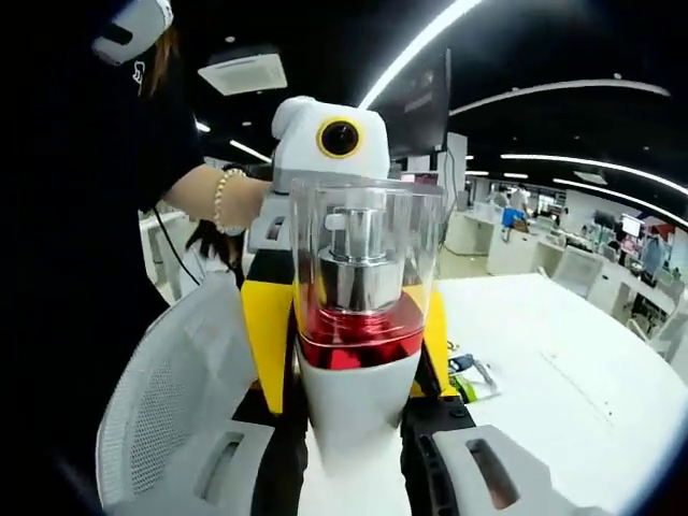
1. Estimate how far from the lens the spot at (275, 249) is. A rough figure will do.
11 cm.
2. Could you estimate how far the spot at (519, 271) is from the camera? A rough figure will do.
223 cm.
3. Estimate the extra distance from the camera to the spot at (470, 320) compared with the spot at (333, 459). A rough figure will do.
46 cm.
4. Given the spot at (490, 122) and the spot at (352, 82), return the one closer to the camera.
The spot at (352, 82).
5. What distance is there between the spot at (470, 320) and the spot at (490, 122)? A rough figure will do.
465 cm.
6. Along the viewing direction, how far away is the spot at (368, 220)? A rough figure will do.
5 cm.
